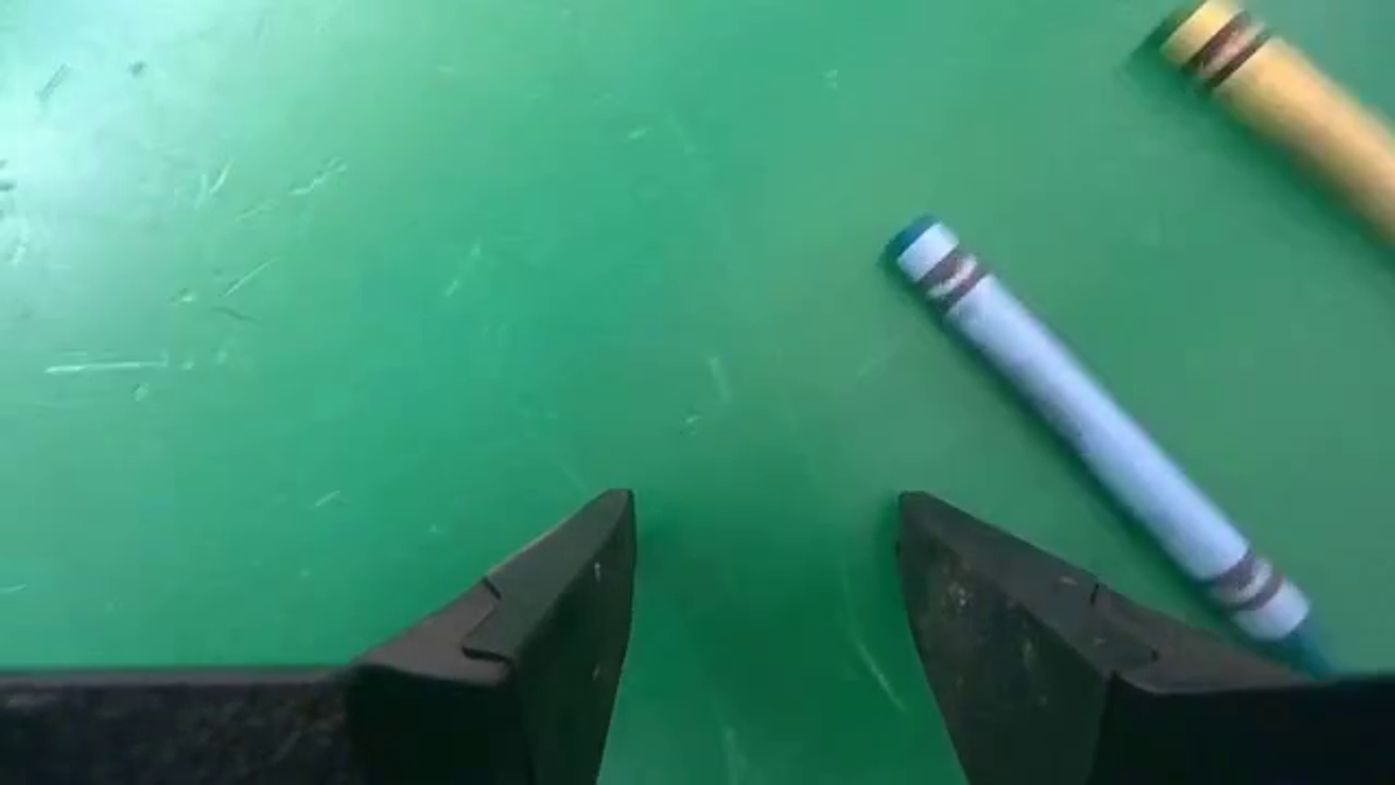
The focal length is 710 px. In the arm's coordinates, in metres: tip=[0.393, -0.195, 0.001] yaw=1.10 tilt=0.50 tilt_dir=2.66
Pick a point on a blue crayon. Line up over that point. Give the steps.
Blue crayon: at (1101, 445)
Going straight down, the gripper lands at: (767, 521)
Gap right in the image ≈ 0.050 m
Gap up in the image ≈ 0.012 m
Image right, in the arm's axes = (cos(yaw), sin(yaw)) = (cos(1.10), sin(1.10)) = (0.454, 0.891)
Image up, in the arm's axes = (-sin(yaw), cos(yaw)) = (-0.891, 0.454)
Move = gap right × image right + gap up × image up = 0.050 × (0.454, 0.891) + 0.012 × (-0.891, 0.454) = (0.012, 0.050) m
Goal = tip + move = (0.393, -0.195) + (0.012, 0.050) = (0.405, -0.145) m
Distance to move = √(0.012² + 0.050²) = 0.051 m
Lined up to begin with (within 0.02 m)? 0.051 ≥ 0.02, so no
